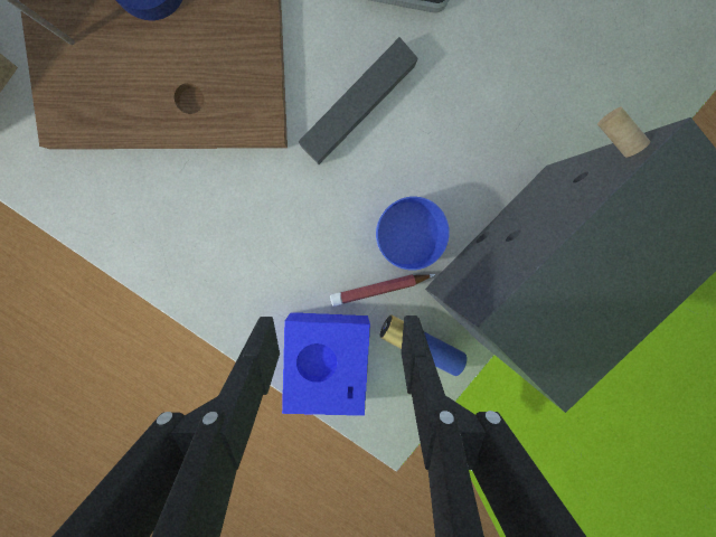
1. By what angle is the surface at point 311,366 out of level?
1°.
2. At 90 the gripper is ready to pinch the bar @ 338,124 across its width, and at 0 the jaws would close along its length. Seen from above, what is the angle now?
44°.
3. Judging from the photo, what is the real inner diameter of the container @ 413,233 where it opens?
5.2 cm.
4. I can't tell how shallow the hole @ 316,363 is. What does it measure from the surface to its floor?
1.0 cm.
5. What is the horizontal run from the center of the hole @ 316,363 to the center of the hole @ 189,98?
21.6 cm.
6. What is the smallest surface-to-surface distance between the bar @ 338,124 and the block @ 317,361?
11.9 cm.
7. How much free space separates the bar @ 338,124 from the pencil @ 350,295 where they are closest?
10.2 cm.
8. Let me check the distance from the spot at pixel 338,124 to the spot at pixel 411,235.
10.0 cm.
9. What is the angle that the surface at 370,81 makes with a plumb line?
90°.
